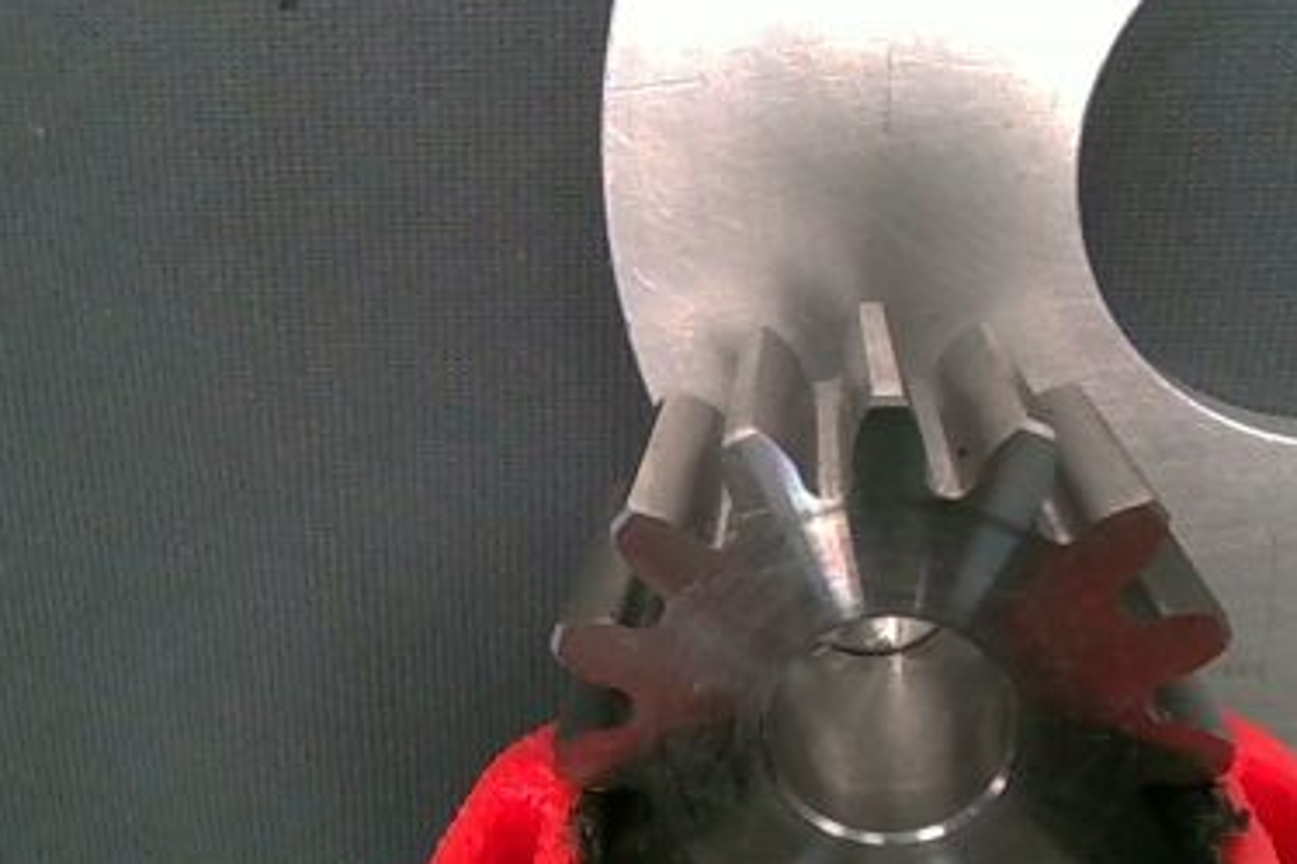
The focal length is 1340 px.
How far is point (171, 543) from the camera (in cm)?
14.3
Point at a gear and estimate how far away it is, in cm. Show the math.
Location: (875, 751)
Edges: (666, 831), (1142, 483)
Apparent size = sqrt((1142 - 666)^2 + (831 - 483)^2) = 590 px
True size ≈ 3.6 cm
Depth = focal length * true size / apparent size = 1340 * 3.6 / 590 = 8.2 cm
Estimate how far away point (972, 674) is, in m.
0.085
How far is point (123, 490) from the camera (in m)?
0.141
